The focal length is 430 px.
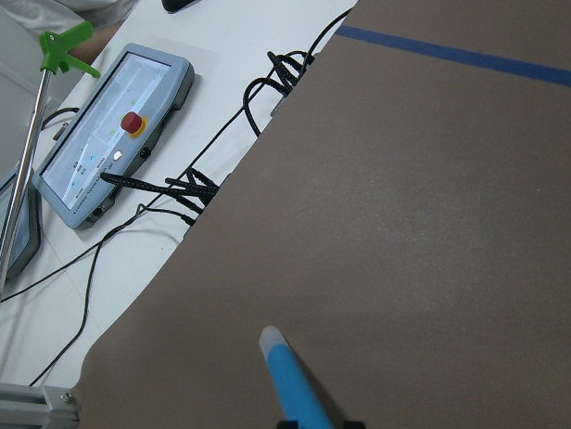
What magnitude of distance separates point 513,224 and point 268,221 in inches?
6.33

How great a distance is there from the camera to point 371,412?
0.734ft

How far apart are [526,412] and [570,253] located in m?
0.078

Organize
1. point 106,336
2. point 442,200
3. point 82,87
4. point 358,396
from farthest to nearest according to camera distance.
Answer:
point 82,87 → point 106,336 → point 442,200 → point 358,396

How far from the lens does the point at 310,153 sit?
32.4cm

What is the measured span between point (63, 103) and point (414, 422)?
923 millimetres

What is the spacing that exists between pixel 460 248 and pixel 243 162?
19.0cm

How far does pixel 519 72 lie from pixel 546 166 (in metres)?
0.069

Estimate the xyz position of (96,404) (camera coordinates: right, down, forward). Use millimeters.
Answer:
(-143, 144, 324)

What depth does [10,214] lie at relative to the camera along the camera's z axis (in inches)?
25.58

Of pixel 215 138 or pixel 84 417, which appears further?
pixel 215 138

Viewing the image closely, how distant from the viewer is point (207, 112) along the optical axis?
60.2 cm

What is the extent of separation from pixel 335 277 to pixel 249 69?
0.413 m

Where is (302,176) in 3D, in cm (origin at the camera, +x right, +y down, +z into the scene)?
(1.3, -2.8, 31.9)

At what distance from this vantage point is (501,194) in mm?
238

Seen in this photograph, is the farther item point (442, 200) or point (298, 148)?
point (298, 148)

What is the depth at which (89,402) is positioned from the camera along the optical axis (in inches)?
12.93

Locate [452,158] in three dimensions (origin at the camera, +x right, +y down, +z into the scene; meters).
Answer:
(0.103, -0.034, 0.263)

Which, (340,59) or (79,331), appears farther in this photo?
(79,331)

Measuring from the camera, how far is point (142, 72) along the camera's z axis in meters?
0.688

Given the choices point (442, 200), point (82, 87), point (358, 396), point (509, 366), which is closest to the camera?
point (509, 366)

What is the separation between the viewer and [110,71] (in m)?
0.750

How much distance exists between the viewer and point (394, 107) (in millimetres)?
303
